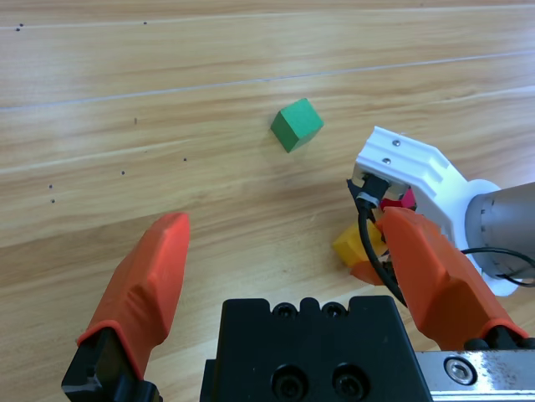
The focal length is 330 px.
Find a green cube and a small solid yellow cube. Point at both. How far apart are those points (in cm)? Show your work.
Green cube: at (296, 125), depth ≈ 37.2 cm
Small solid yellow cube: at (348, 246), depth ≈ 35.4 cm
Difference across the image ≈ 14.5 cm
Depth difference = 37.2 − 35.4 = 1.8 cm
Total distance = √(difference across the image² + depth difference²) = √(14.5² + 1.8²) = 14.6 cm
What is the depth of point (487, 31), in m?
0.566
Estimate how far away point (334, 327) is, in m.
0.075
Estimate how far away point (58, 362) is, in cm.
29.2
